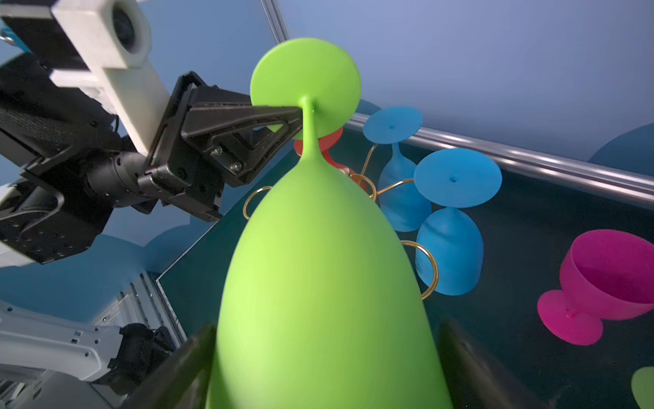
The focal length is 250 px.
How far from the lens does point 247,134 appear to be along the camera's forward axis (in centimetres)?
19.3

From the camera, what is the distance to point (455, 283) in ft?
1.072

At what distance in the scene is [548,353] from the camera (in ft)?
1.290

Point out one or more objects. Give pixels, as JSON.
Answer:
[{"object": "pink glass", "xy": [615, 281]}]

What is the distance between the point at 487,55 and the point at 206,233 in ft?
2.665

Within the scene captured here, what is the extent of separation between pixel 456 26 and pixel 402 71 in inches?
5.96

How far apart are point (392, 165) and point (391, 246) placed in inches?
11.67

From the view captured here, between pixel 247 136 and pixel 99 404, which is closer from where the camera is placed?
pixel 247 136

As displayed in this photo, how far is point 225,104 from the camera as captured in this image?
6.55 inches

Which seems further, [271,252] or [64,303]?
[64,303]

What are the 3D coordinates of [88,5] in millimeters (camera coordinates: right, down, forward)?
(-102, -79, 101)

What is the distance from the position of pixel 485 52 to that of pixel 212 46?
0.652 meters

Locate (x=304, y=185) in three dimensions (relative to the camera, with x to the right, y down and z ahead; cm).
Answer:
(-0.8, -0.7, 9.5)

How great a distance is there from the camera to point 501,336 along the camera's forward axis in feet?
1.381

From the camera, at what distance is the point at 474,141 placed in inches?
22.33

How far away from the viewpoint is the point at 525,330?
417mm

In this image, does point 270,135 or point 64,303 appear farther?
point 64,303

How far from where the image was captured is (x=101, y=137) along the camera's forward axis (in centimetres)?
18.5
